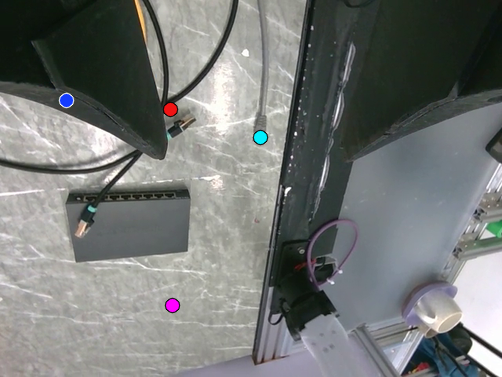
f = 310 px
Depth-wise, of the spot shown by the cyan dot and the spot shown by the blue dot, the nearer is the spot shown by the blue dot.
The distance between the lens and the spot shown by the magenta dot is 22.6 inches.
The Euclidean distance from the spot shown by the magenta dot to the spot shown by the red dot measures 14.6 inches.
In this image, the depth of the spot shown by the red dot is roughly 15.3 inches.
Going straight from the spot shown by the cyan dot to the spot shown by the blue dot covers 14.6 inches.
